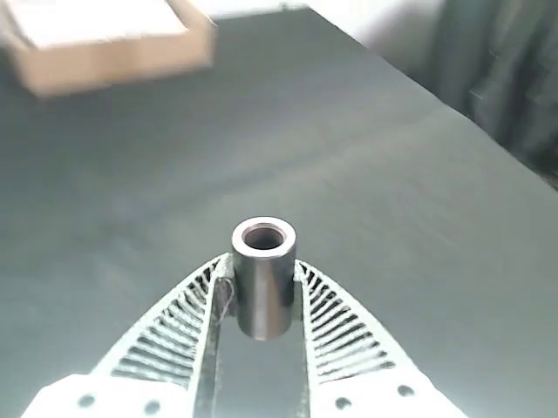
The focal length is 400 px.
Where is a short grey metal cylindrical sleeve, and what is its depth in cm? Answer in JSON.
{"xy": [262, 288], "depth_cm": 11.7}
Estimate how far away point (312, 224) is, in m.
0.334
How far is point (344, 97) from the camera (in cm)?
46.7
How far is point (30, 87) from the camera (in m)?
0.380
